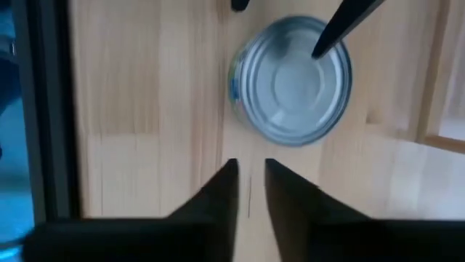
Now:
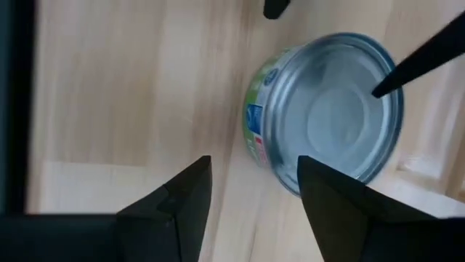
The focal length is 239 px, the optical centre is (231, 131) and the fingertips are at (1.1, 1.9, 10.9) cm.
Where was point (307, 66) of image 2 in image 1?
[269, 44]
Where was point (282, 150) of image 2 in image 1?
[258, 109]
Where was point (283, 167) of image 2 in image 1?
[261, 123]
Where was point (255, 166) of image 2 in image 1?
[243, 129]
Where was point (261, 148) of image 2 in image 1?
[242, 109]
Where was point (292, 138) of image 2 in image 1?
[264, 99]
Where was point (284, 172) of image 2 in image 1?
[263, 127]
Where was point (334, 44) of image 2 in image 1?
[288, 25]
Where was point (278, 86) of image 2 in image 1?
[248, 62]
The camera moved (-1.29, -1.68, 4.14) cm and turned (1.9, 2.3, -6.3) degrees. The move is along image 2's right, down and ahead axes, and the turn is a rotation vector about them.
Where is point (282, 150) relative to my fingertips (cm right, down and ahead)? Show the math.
Match in image 1: (258, 109)
Lens distortion: small
Without the rotation = (258, 109) rotated by (-1.9, -2.3, 6.3) degrees = (250, 120)
Parallax in x = 250 − 282 = -32 px
Pixels from centre = 250 − 231 = 19 px
Depth = (focal length × move right − pixels from centre × move ahead) ÷ parallax = (239 × (-1.29) − 19 × 4.14) ÷ (-32) = (-308.31 − 78.66) ÷ (-32) = -386.97 ÷ (-32) = 12.1 cm
Right of the camera = (x − centre x) × depth ÷ focal length = (282 − 231) × 12.1 ÷ 239 = 2.6 cm
Down from the camera = (y − centre y) × depth ÷ focal length = (150 − 131) × 12.1 ÷ 239 = 1.0 cm
From the fingertips = (right, down, depth) − fingertips = (2.6, 1.0, 12.1) − (1.1, 1.9, 10.9) = (1.5, -0.9, 1.2) cm
Between the fingers? maybe
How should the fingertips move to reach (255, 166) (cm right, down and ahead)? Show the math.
Match in image 1: (243, 129)
Lens distortion: small
Without the rotation = (243, 129) rotated by (-1.9, -2.3, 6.3) degrees = (233, 138)
Parallax in y = 138 − 166 = -28 px
Pixels from centre = 138 − 131 = 7 px
Depth = (focal length × move down − pixels from centre × move ahead) ÷ parallax = (239 × (-1.68) − 7 × 4.14) ÷ (-28) = (-401.52 − 28.98) ÷ (-28) = -430.5 ÷ (-28) = 15.4 cm
Right of the camera = (x − centre x) × depth ÷ focal length = (255 − 231) × 15.4 ÷ 239 = 1.5 cm
Down from the camera = (y − centre y) × depth ÷ focal length = (166 − 131) × 15.4 ÷ 239 = 2.3 cm
From the fingertips = (right, down, depth) − fingertips = (1.5, 2.3, 15.4) − (1.1, 1.9, 10.9) = (0.4, 0.4, 4.5) cm
Between the fingers? no
